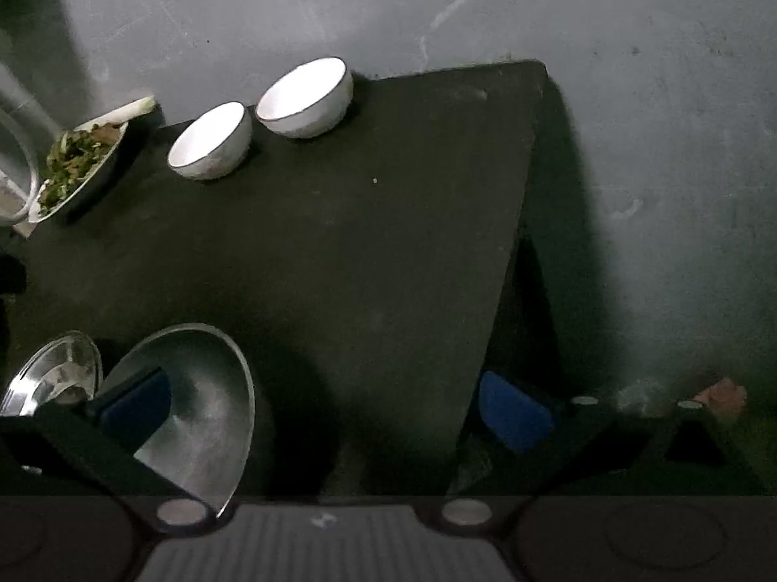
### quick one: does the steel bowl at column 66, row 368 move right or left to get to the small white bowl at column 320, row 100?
Right.

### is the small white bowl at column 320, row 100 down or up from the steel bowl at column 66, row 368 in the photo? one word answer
Up.

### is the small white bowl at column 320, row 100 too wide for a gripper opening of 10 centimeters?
No.

